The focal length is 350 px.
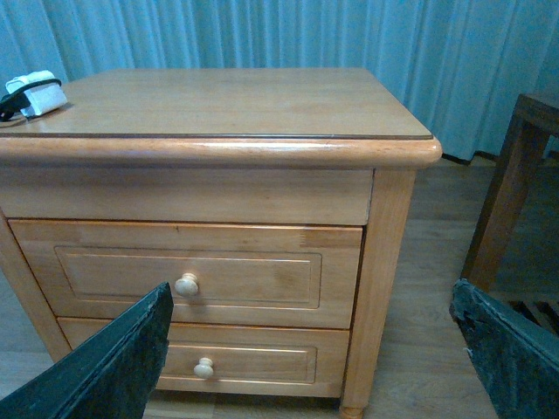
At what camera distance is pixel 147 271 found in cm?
36.9

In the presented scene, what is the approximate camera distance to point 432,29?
41.12 inches

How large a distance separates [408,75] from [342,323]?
3.217 feet

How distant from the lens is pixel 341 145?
28.2cm

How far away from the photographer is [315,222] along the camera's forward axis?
12.95 inches

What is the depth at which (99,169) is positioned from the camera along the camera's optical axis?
0.299m

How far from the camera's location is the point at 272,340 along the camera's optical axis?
0.425 m

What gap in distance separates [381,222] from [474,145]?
111.0cm

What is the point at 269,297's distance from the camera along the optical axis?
38.3 cm

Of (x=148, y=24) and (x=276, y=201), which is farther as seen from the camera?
(x=148, y=24)

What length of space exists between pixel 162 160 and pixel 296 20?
93.9 cm

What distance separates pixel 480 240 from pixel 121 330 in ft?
2.126

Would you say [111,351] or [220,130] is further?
[220,130]

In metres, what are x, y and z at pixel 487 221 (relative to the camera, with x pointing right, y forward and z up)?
(0.348, 0.578, -0.013)

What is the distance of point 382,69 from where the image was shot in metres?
1.105

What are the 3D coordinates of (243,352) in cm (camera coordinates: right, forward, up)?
(-4.6, 43.8, -17.5)

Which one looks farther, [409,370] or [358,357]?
[409,370]

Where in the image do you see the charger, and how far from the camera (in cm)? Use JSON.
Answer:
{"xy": [36, 94], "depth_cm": 32.9}
